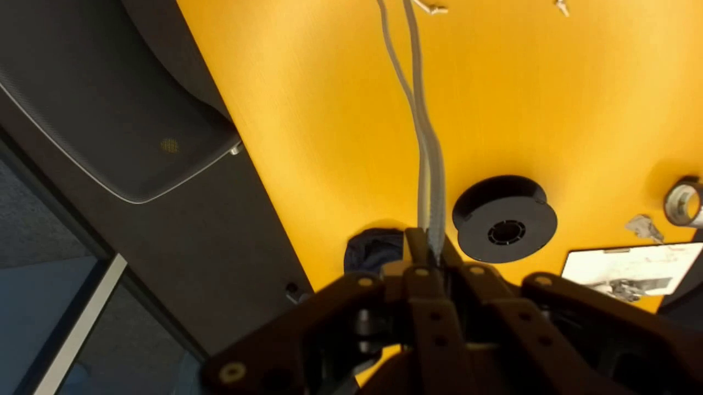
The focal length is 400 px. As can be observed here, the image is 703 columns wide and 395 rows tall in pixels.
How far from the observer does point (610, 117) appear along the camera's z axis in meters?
0.734

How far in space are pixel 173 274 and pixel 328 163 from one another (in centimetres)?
216.8

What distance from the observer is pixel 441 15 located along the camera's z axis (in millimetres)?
619

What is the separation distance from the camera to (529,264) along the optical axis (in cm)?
101.2

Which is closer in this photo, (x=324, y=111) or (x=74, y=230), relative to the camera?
(x=324, y=111)

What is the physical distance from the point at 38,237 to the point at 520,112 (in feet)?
8.418

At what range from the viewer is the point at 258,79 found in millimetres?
695

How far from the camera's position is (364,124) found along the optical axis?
0.750 metres

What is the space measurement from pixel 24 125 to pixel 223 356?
2338 mm

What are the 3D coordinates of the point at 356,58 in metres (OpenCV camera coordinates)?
(0.005, -0.234, 0.666)

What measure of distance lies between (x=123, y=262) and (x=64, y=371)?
66.5cm

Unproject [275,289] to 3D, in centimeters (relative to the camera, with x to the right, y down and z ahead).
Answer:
(-51.4, 59.8, 268.9)

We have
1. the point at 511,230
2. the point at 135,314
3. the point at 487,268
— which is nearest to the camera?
the point at 487,268

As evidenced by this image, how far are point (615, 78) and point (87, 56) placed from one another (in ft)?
2.792

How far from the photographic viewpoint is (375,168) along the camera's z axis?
32.30 inches

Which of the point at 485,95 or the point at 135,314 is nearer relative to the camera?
the point at 485,95

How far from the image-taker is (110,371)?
3.103 metres

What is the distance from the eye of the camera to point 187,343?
301.7cm

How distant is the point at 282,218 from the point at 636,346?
0.858 metres

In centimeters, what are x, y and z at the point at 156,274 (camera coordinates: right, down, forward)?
(-126.5, 47.8, 259.8)

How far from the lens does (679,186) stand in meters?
0.823

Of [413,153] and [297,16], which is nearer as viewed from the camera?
[297,16]

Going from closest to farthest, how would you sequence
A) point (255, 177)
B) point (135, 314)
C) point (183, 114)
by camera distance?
point (183, 114)
point (255, 177)
point (135, 314)
